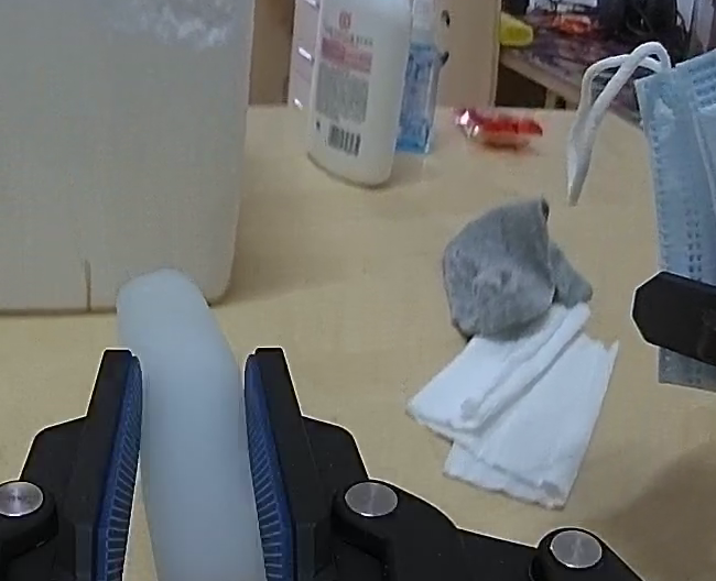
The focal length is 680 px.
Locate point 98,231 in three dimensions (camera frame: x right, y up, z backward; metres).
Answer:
(-0.113, 0.025, -0.280)

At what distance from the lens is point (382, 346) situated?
323 mm

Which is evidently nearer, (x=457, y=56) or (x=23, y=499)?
(x=23, y=499)

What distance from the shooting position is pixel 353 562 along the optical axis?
7.9cm

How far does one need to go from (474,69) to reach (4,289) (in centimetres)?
92.0

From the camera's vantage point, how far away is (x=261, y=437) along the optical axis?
0.10 meters

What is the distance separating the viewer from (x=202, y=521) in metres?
0.11

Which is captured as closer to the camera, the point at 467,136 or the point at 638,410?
the point at 638,410

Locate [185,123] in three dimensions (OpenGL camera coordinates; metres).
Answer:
(-0.070, 0.069, -0.268)

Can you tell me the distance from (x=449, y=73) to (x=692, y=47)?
1.556 ft

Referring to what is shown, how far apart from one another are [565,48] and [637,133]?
0.44m

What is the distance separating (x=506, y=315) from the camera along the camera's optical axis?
32.0 centimetres

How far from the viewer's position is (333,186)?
1.541ft

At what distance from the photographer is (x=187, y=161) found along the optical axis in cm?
27.8

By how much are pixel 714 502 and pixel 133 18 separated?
0.32 m

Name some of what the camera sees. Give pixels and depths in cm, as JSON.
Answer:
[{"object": "white foam strip", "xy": [192, 420], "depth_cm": 12.2}, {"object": "foam box", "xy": [54, 123], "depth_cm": 24.6}]

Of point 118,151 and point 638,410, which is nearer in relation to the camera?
point 118,151

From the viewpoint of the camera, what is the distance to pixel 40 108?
24.1cm
